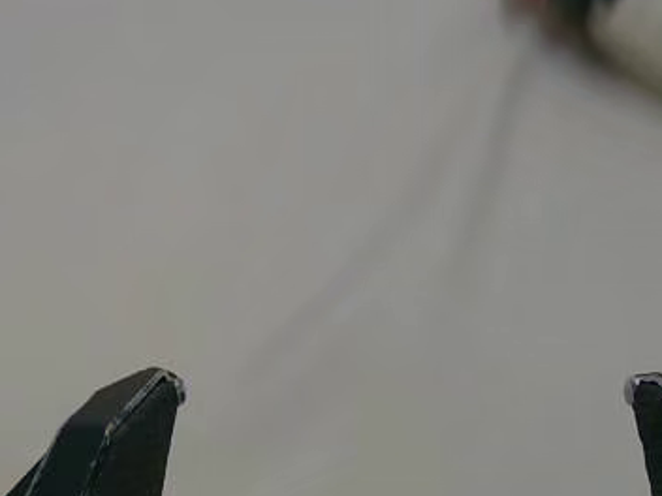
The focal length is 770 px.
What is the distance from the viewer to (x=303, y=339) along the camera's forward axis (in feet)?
0.908

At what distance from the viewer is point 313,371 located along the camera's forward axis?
263 mm

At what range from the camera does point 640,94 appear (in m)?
0.361

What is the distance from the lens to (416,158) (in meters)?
0.357

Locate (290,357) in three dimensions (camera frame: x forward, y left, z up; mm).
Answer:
(270, 14, -39)

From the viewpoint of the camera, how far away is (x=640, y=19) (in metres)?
0.363

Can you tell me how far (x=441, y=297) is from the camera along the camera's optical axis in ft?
0.929

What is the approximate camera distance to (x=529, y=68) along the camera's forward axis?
1.291 ft

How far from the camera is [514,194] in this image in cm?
32.6

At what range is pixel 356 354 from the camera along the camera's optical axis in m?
0.266
